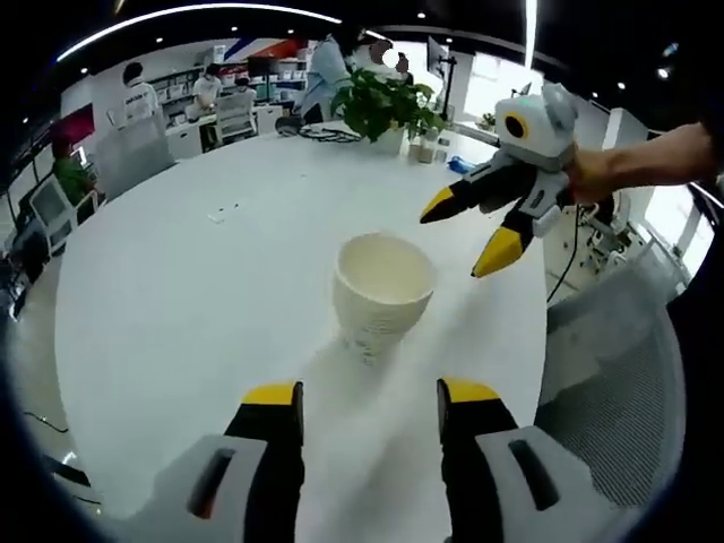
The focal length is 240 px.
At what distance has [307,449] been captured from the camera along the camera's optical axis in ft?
0.53

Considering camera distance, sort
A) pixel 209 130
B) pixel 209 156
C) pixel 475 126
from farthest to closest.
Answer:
pixel 475 126, pixel 209 130, pixel 209 156

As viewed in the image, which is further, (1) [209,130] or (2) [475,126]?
(2) [475,126]

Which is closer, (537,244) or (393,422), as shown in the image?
(393,422)

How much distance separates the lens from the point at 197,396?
17.1 cm

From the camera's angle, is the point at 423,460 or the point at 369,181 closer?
the point at 423,460

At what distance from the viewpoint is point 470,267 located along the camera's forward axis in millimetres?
366

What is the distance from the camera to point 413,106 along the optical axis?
0.62 metres

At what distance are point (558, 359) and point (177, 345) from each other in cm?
52.0

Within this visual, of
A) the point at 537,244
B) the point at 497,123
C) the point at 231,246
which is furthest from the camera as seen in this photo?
the point at 537,244

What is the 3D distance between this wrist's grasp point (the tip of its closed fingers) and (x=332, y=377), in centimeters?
11.2

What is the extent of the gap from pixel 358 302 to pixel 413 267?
0.06 meters

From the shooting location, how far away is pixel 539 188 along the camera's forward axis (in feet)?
0.57

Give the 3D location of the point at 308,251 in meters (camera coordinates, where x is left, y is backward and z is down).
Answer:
(0.088, -0.348, -0.029)

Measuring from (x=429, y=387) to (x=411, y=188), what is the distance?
0.48m

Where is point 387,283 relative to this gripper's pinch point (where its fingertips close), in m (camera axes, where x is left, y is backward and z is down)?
(-0.020, -0.079, -0.040)

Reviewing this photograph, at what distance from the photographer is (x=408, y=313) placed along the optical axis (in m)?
0.15

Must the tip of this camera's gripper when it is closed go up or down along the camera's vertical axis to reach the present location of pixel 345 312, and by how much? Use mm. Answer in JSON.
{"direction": "up", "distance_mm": 21}

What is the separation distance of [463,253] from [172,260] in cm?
49.7

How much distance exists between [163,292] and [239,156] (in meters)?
0.63

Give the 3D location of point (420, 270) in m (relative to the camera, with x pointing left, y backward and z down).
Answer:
(-0.042, -0.187, 0.000)

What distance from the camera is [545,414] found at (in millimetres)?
215

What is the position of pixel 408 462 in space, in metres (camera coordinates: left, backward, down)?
(-0.037, -0.160, 0.169)

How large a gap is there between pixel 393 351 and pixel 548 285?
194.9 cm

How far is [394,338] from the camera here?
18.0cm

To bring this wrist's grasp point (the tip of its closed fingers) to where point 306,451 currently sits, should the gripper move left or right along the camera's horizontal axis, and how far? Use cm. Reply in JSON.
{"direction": "left", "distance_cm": 5.1}

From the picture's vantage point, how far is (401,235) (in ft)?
1.33
